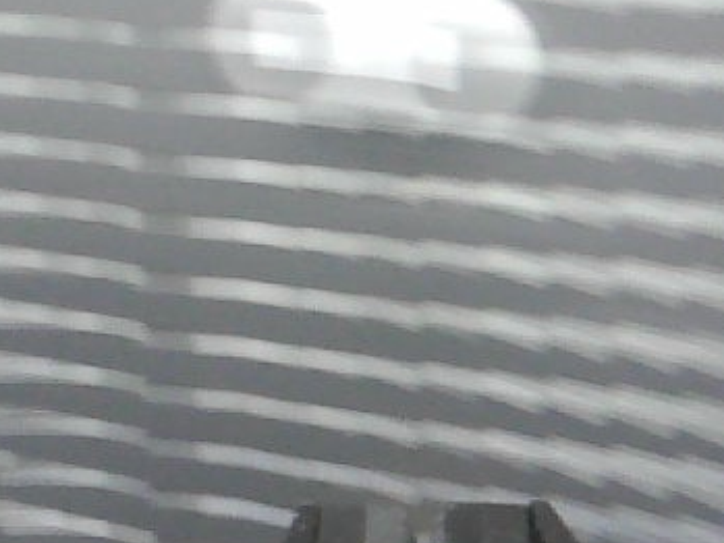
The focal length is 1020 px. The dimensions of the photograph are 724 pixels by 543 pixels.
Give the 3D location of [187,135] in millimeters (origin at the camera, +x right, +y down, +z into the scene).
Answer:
(-48, -37, 287)

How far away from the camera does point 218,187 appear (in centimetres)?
28.7

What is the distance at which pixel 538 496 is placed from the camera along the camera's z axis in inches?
10.68

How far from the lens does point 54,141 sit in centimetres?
30.2

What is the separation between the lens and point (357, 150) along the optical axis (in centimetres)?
27.2

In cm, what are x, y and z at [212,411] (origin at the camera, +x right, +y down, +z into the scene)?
(-4.3, 4.1, 30.1)

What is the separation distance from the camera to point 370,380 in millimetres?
282

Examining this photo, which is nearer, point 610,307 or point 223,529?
point 610,307

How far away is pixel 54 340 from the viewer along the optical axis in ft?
1.03

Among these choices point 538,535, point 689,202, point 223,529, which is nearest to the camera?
point 538,535

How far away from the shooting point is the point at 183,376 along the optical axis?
0.991 feet

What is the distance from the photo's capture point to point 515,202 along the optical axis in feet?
0.85

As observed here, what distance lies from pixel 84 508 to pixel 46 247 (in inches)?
3.23

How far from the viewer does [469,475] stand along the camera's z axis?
0.28 m

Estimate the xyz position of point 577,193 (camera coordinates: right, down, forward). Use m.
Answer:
(0.054, -0.019, 0.254)

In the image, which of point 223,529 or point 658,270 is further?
point 223,529

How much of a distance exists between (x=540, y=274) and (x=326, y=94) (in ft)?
0.24

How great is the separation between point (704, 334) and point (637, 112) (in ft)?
0.19

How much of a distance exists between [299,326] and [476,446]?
0.06m

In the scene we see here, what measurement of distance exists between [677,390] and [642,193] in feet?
0.17

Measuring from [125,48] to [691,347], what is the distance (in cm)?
17.1

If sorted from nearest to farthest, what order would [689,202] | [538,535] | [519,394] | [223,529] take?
[538,535]
[689,202]
[519,394]
[223,529]
